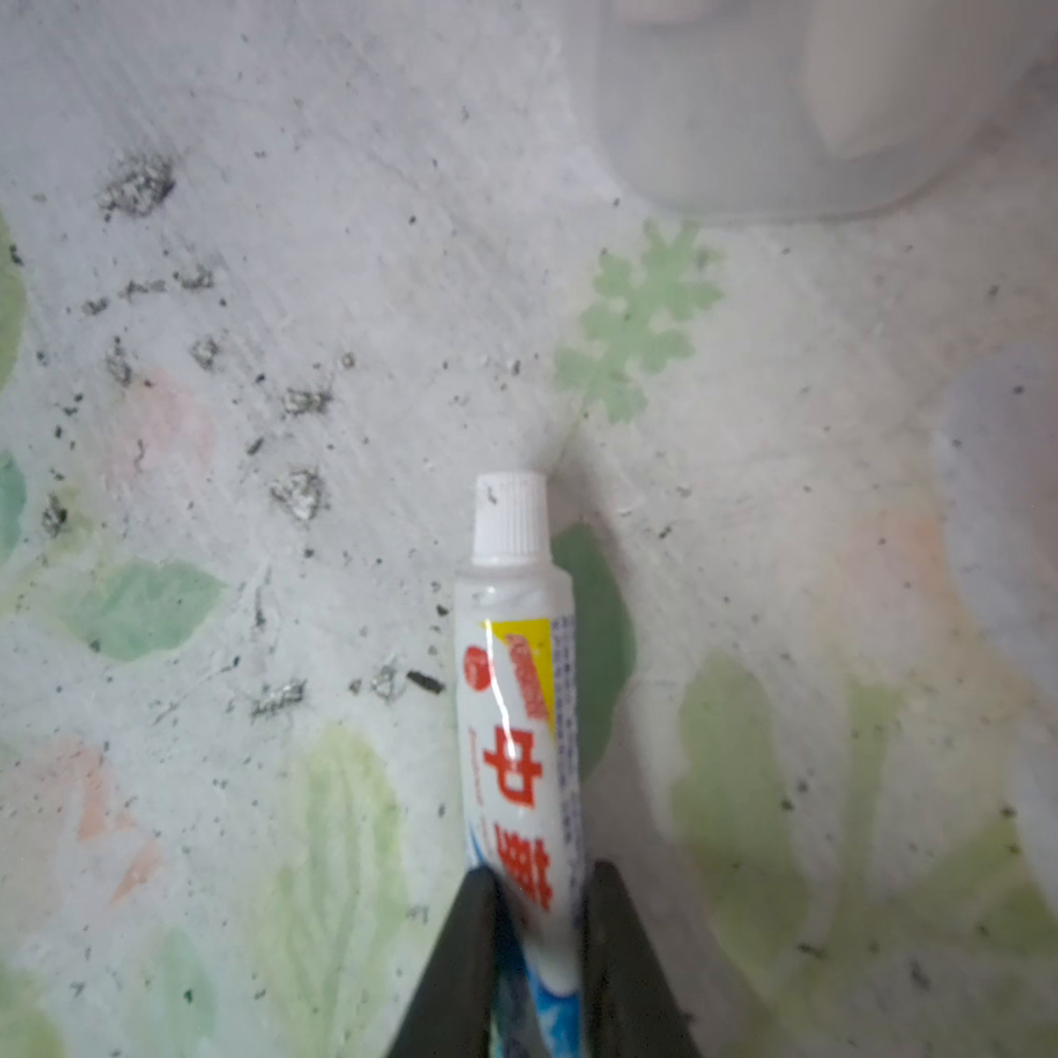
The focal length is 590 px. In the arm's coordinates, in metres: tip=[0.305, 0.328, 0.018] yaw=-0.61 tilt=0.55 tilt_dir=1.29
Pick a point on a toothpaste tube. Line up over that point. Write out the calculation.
Toothpaste tube: pixel (516, 697)
Spot straight below the gripper: (540, 891)
Gap right in the image: about -0.001 m
Gap up in the image: about 0.030 m
Image right, in the arm's axes = (cos(yaw), sin(yaw)) = (cos(-0.61), sin(-0.61)) = (0.820, -0.573)
Image up, in the arm's axes = (-sin(yaw), cos(yaw)) = (0.573, 0.820)
Move = gap right * image right + gap up * image up = -0.001 * (0.820, -0.573) + 0.030 * (0.573, 0.820) = (0.016, 0.025) m
New position = tip + move = (0.305, 0.328) + (0.016, 0.025) = (0.321, 0.353) m
Length of the move = sqrt(0.016^2 + 0.025^2) = 0.030 m
Lined up before moving (within 0.02 m)? 0.030 >= 0.02, so no
